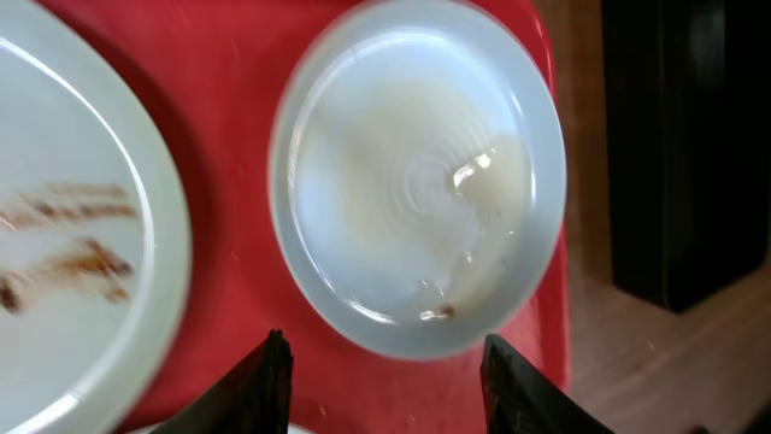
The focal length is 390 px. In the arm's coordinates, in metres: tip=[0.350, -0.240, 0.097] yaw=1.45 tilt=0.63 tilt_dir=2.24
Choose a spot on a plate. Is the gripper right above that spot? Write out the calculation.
Plate: at (94, 227)
Where the gripper would land: (284, 282)
Offset right in the image ~ -0.074 m
Offset up in the image ~ 0.027 m
Image right, in the arm's axes = (cos(yaw), sin(yaw)) = (cos(1.45), sin(1.45)) = (0.121, 0.993)
Image up, in the arm's axes = (-sin(yaw), cos(yaw)) = (-0.993, 0.121)
Move = offset right * image right + offset up * image up = -0.074 * (0.121, 0.993) + 0.027 * (-0.993, 0.121) = (-0.036, -0.070) m
New position = tip + move = (0.350, -0.240) + (-0.036, -0.070) = (0.314, -0.310) m
Distance to move = sqrt((-0.036)**2 + (-0.070)**2) = 0.079 m
Lined up (within 0.02 m)? 0.079 >= 0.02, so no
